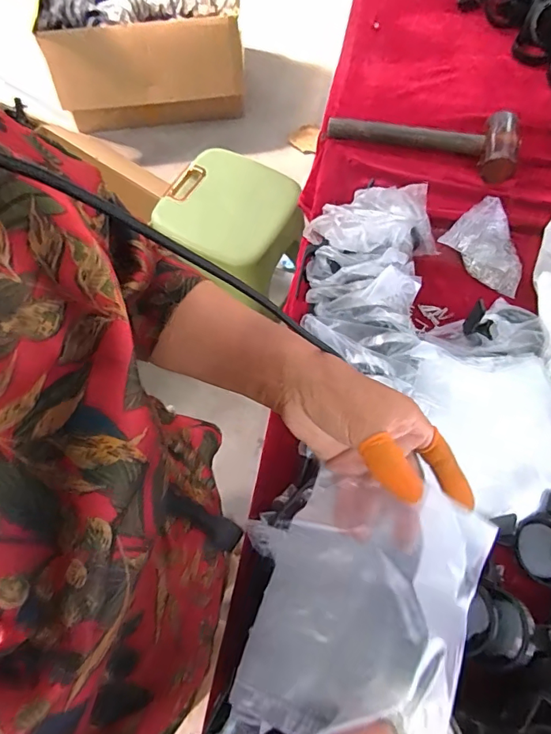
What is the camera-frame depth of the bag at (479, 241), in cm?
65.0
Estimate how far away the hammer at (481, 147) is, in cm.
72.9
